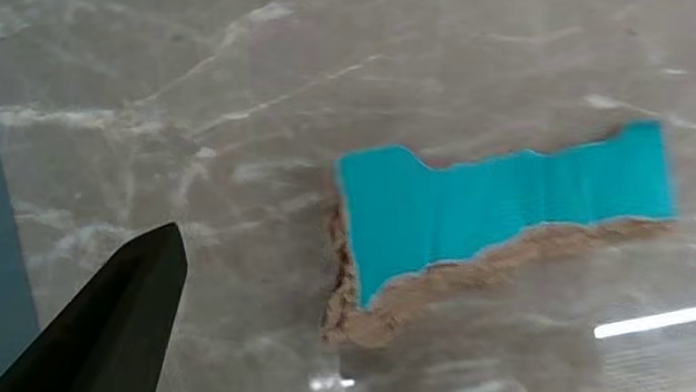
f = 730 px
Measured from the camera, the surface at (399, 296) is 20.8 cm away.
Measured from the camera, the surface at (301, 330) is 21.2 cm away.
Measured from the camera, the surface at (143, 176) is 22.5 cm away.
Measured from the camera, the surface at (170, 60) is 23.0 cm away.
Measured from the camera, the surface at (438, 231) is 20.7 cm away.
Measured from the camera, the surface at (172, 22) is 23.2 cm away.
